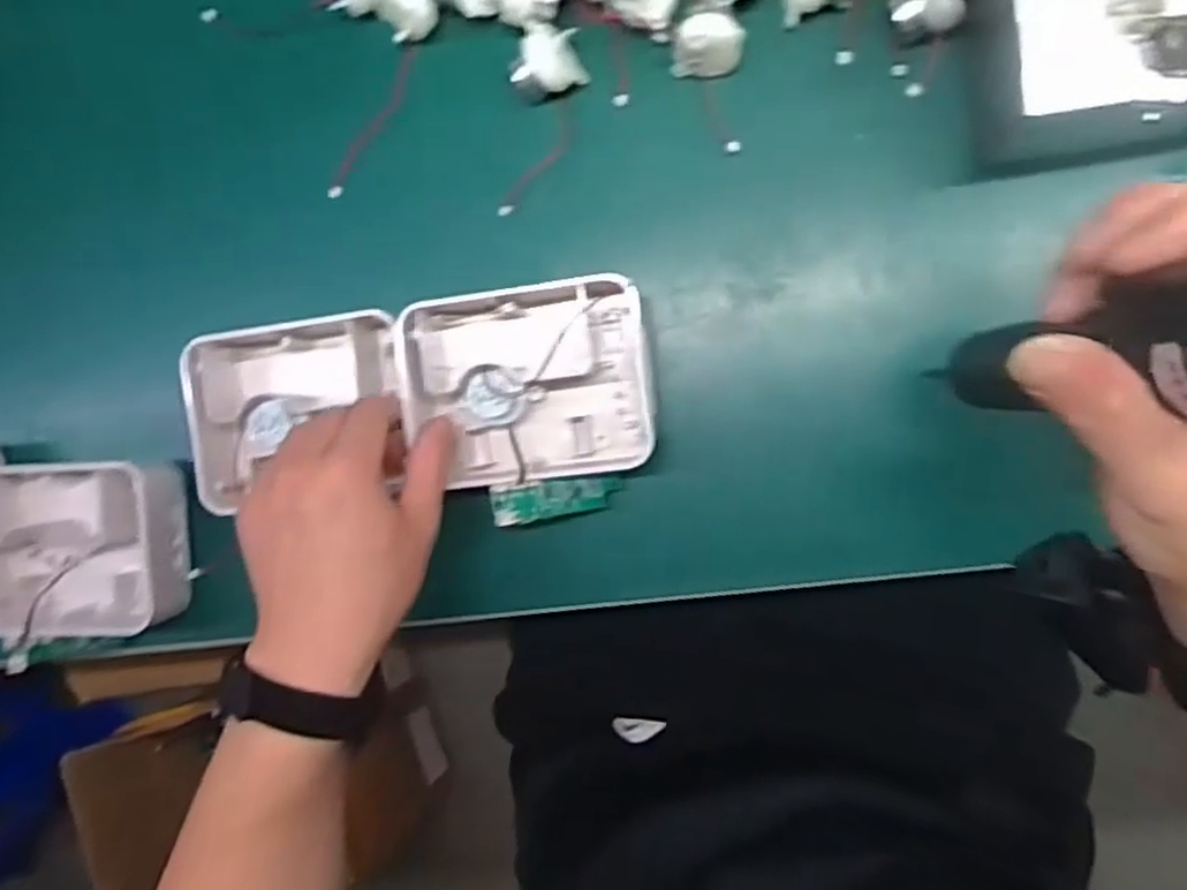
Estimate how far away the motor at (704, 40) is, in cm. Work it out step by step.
Opposite edges: (671, 44), (745, 44)
Physical size ≈ 3.8 cm
Apparent size = 745 - 671 = 74 px
Focal length ≈ 840 px
Depth = focal length * physical size / apparent size = 840 * 3.8 / 74 = 43.1 cm
